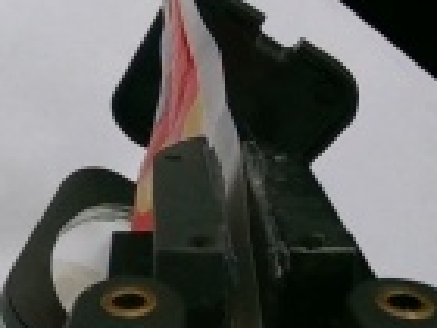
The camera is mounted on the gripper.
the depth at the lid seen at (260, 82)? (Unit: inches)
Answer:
8.8in.
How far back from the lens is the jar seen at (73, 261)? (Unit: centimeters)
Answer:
23.5cm.
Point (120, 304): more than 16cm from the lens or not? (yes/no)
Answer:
No.
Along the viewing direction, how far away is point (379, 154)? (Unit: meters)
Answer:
0.460m.
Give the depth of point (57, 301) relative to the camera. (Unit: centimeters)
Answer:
22.2cm.
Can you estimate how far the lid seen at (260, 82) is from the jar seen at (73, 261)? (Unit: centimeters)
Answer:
8.9cm.
